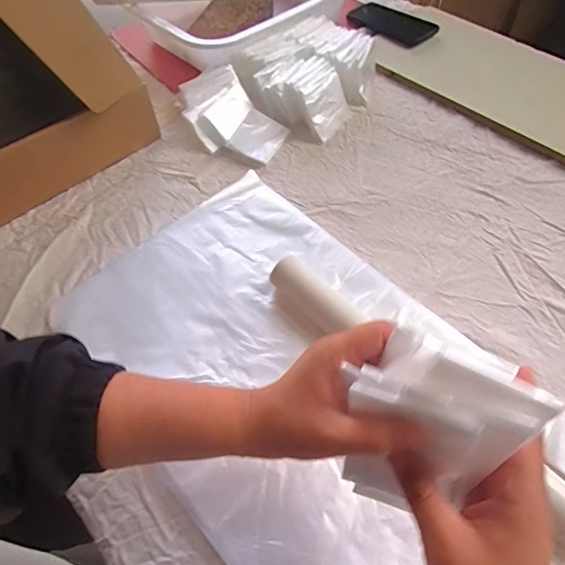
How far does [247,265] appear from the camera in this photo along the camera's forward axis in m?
0.487

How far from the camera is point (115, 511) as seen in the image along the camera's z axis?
357mm

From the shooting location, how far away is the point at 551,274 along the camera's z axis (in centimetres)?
48.8

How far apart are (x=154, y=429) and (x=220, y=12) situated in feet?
2.322

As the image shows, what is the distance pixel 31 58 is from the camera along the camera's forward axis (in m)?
0.562

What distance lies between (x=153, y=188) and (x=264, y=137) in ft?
0.566

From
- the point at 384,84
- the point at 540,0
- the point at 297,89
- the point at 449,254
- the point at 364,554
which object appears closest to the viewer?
the point at 364,554

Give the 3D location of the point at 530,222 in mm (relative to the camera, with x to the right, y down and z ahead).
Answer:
(317, -76, 530)

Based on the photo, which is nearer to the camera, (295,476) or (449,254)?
(295,476)

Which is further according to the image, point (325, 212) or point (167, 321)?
point (325, 212)

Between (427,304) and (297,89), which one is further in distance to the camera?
(297,89)

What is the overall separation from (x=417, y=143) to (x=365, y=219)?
6.71 inches

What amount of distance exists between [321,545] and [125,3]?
81.9 centimetres

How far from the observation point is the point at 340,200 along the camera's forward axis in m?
0.549

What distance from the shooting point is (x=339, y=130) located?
0.620 metres

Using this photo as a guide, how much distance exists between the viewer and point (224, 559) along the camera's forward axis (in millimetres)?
331

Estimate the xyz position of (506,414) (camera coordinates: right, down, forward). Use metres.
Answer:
(0.109, 0.064, 0.201)

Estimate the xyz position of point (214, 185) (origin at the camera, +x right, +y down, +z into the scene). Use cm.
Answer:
(-9.2, -13.2, 56.3)

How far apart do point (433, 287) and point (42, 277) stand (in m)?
0.452

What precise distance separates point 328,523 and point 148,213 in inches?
15.95

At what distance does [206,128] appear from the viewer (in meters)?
0.590

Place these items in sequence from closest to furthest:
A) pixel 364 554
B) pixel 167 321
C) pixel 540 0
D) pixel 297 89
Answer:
pixel 364 554, pixel 167 321, pixel 297 89, pixel 540 0

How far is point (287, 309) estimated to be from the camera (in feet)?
1.455
